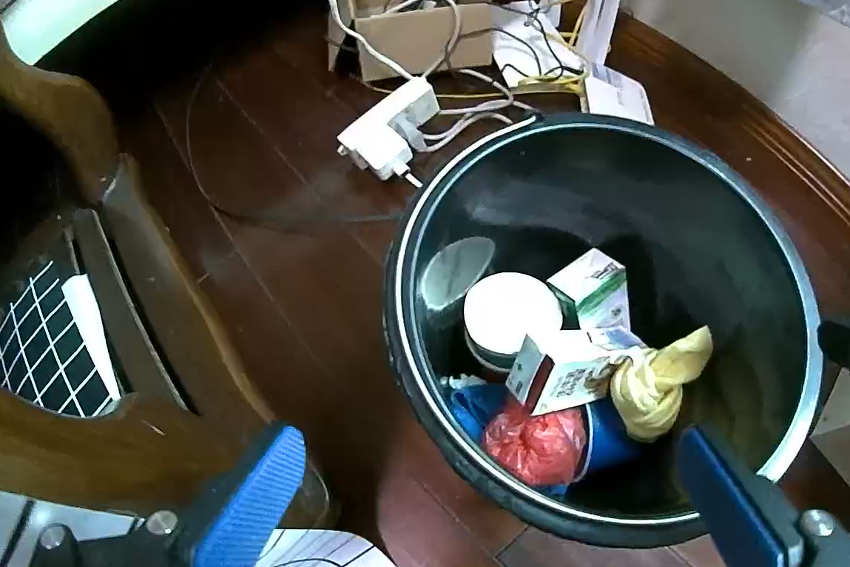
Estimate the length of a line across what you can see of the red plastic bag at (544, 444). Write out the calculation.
Physical span ≈ 7.7 cm
Edges: (483, 434), (583, 452)
Apparent span = √((583 - 483)² + (452 - 434)²) = 102 px
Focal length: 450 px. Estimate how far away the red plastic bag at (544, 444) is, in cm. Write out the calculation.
Depth = focal length × physical span / apparent span = 450 × 7.7 / 102 = 34.0 cm
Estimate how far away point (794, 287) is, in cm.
22.4
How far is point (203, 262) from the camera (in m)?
0.47
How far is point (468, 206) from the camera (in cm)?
26.9
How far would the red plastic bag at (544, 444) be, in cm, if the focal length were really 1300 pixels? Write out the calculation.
Depth = focal length × physical span / apparent span = 1300 × 7.7 / 102 = 98.1 cm
